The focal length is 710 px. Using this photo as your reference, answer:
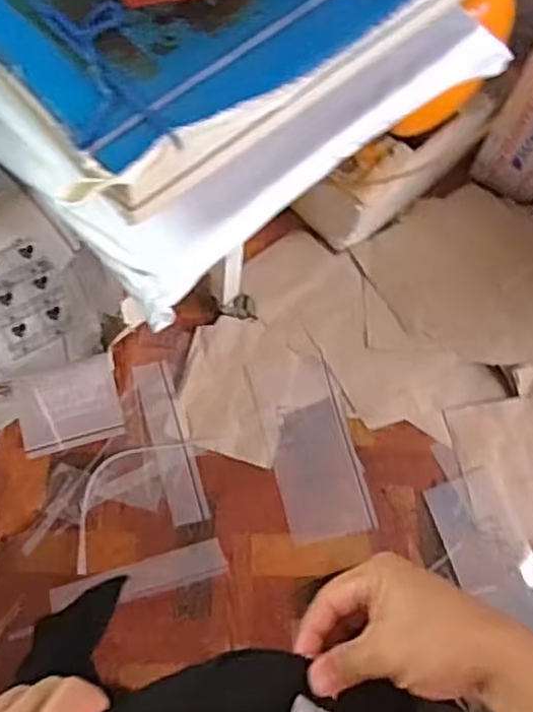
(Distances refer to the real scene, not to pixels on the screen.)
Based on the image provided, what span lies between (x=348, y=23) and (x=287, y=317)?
3.407 ft

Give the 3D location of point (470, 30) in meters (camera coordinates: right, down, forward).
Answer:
(0.188, -0.299, 0.641)

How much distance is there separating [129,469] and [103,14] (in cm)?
104.9

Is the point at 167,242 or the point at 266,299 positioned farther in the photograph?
the point at 266,299

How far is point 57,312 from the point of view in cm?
113.4

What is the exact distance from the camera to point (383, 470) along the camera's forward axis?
4.725ft

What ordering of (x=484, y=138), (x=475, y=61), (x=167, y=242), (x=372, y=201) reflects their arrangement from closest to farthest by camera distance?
(x=167, y=242), (x=475, y=61), (x=372, y=201), (x=484, y=138)

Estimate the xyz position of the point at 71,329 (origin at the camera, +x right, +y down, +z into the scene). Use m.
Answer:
(-0.313, -0.042, 1.123)

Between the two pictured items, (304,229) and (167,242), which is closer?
(167,242)

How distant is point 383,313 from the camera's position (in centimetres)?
150.0

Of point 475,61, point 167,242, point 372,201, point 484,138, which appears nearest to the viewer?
point 167,242

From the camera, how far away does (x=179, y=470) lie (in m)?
1.396

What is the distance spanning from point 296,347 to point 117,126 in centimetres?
108.7

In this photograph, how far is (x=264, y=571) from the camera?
4.475 feet

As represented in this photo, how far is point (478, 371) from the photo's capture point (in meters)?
1.488

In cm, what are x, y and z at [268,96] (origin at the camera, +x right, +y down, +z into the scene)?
(0.2, -16.7, 44.4)

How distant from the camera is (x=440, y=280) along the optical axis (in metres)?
1.526

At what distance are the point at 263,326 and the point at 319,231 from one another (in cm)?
26.7

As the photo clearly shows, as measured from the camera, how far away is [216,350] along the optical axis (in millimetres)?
1481

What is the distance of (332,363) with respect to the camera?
1.483 m

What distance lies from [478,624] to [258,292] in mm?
1132

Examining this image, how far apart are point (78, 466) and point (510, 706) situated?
107.4 cm

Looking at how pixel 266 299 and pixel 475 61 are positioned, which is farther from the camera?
pixel 266 299
